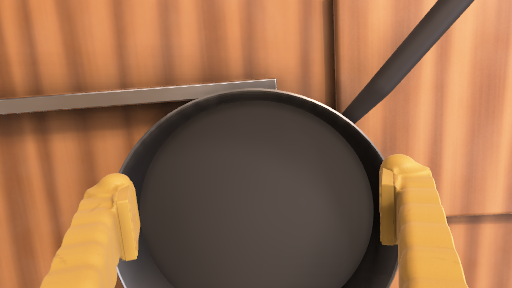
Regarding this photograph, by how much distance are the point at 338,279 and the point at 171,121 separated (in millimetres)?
231

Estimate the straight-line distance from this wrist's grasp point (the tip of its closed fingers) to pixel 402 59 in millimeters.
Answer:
156

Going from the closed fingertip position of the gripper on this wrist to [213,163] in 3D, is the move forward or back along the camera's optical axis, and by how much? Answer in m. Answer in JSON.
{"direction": "forward", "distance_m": 0.141}

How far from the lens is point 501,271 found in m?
0.426

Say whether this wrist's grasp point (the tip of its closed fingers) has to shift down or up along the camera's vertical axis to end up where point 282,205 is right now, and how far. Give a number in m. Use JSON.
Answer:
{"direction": "down", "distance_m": 0.029}

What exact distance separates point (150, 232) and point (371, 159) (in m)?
0.227

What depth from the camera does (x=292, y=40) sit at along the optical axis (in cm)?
38.1

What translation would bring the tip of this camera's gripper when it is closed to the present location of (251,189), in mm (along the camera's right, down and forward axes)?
(-5, 13, 145)

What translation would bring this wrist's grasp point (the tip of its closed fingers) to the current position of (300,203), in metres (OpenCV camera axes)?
(0.043, 0.027, 0.147)

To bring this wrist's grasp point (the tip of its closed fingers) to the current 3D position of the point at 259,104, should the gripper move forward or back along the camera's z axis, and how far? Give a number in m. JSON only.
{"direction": "forward", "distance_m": 0.128}

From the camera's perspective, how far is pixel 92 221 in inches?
6.88

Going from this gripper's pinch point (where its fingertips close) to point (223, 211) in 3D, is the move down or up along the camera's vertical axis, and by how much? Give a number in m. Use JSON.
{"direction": "down", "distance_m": 0.036}

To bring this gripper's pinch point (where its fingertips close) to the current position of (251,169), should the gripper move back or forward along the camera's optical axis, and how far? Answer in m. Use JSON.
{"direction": "forward", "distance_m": 0.141}

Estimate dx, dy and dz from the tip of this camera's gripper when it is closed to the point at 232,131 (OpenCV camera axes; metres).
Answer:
(-0.023, -0.043, 0.134)

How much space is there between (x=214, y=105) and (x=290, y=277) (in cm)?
19.2

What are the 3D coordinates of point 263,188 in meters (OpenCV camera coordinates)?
(0.007, 0.043, 0.376)

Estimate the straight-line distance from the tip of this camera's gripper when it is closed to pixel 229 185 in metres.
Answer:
0.148

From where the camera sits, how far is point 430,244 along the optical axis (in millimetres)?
131

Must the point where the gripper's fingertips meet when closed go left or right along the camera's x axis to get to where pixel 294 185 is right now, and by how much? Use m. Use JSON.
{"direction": "right", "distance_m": 0.037}

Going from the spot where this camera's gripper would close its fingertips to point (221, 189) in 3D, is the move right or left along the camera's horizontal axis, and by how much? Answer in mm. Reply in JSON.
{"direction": "left", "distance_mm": 34}
